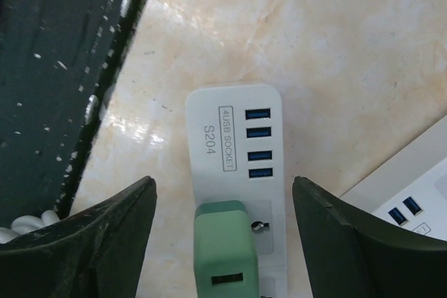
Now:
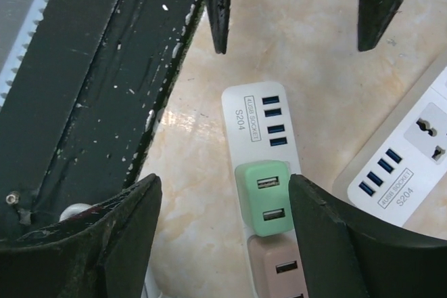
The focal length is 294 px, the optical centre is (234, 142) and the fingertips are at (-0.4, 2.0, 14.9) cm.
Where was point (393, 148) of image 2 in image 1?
[414, 197]
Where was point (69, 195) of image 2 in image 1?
out of view
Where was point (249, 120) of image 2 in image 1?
[223, 141]
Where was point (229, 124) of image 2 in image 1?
[194, 145]
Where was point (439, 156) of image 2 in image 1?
out of view
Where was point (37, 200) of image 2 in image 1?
out of view
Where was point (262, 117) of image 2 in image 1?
[242, 138]
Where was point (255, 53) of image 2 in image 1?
[249, 18]
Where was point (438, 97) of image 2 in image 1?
out of view
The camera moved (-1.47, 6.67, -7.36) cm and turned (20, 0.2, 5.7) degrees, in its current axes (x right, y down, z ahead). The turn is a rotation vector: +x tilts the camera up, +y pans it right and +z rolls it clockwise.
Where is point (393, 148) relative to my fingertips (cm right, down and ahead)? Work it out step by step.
In image 1: (414, 197)
Lens distortion: small
Corrected for the turn = (414, 197) rotated by (-20, -0.2, -5.7) degrees = (446, 293)
Disparity in y = 293 - 148 = 145 px
Pixels from centre = 293 - 142 = 151 px
Depth = (focal length · move down - pixels from centre · move ahead) / disparity = (294 · 6.67 - 151 · (-7.36)) / 145 = (1960.98 - (-1111.36)) / 145 = 3072.34 / 145 = 21.2 cm
Right of the camera = (x - centre x) · depth / focal length = (393 - 234) · 21.2 / 294 = 11.5 cm
Down from the camera = (y - centre y) · depth / focal length = (148 - 142) · 21.2 / 294 = 0.4 cm
From the fingertips = (right, down, depth) - fingertips = (11.5, 0.4, 21.2) - (-0.4, 2.0, 14.9) = (11.9, -1.6, 6.3) cm
Between the fingers? no
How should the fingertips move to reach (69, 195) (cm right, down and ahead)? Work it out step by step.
In image 1: out of view, so can't triangulate
Estimated depth ≈ 23.0 cm
Right of the camera = (x - centre x) · depth / focal length = (69 - 234) · 23.0 / 294 = -12.9 cm
Down from the camera = (y - centre y) · depth / focal length = (195 - 142) · 23.0 / 294 = 4.1 cm
From the fingertips = (right, down, depth) - fingertips = (-12.9, 4.1, 23.0) - (-0.4, 2.0, 14.9) = (-12.5, 2.1, 8.1) cm
Between the fingers? no
